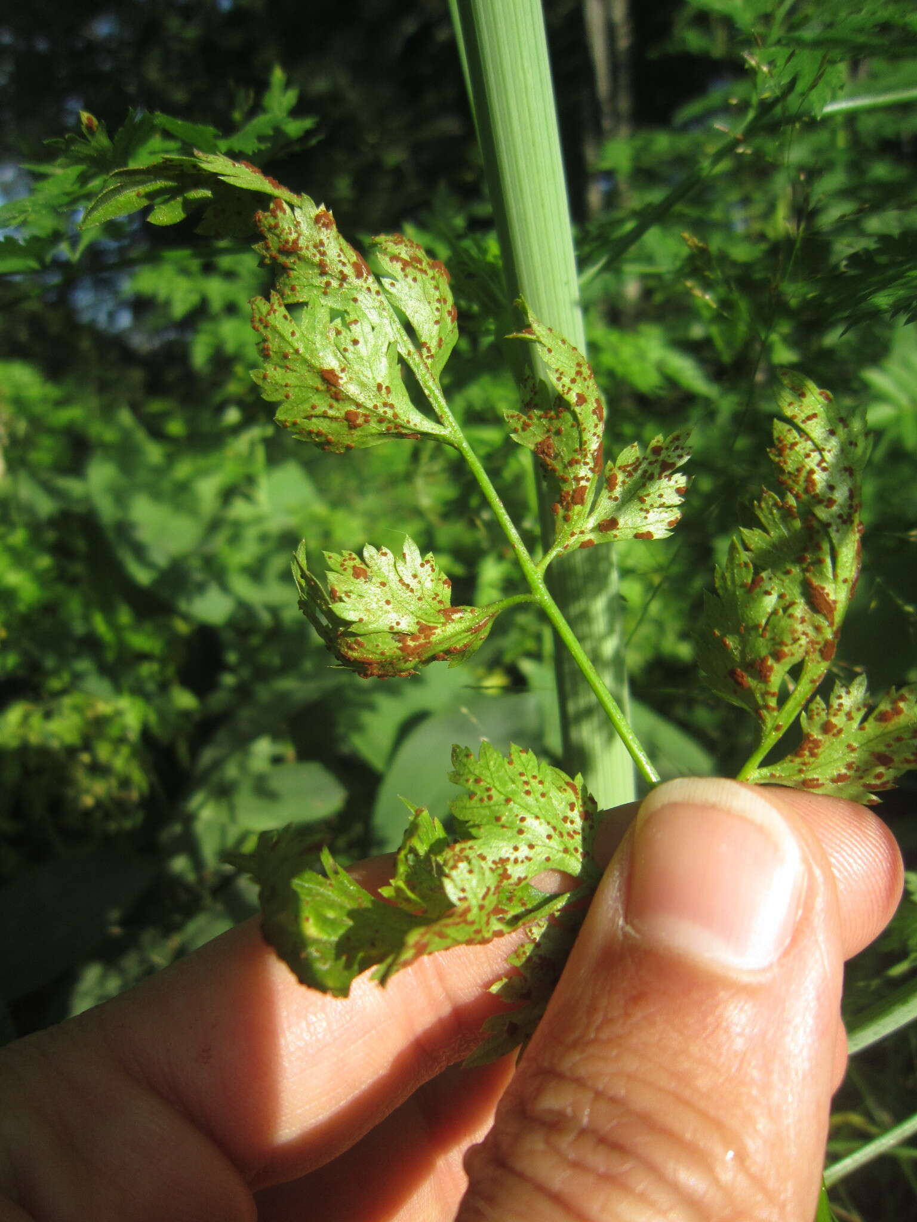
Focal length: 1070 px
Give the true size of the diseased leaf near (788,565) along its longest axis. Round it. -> 0.03 m
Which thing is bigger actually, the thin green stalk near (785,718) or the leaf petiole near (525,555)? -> the leaf petiole
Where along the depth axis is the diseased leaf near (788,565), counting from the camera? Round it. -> 0.09 m
